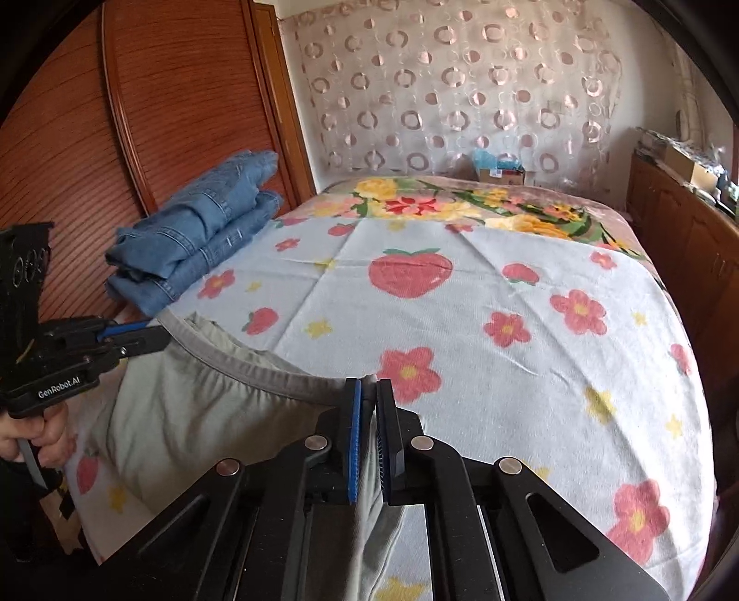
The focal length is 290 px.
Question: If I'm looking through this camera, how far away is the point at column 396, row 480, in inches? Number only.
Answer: 2.7

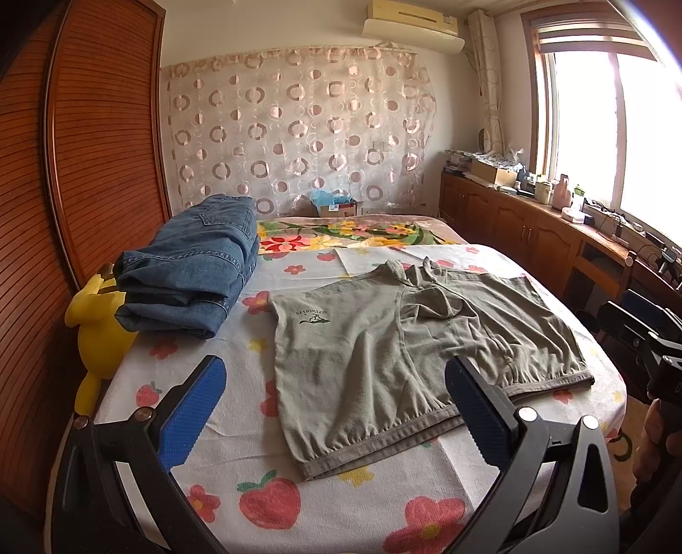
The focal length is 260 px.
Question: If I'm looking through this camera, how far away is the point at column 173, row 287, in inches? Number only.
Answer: 10.6

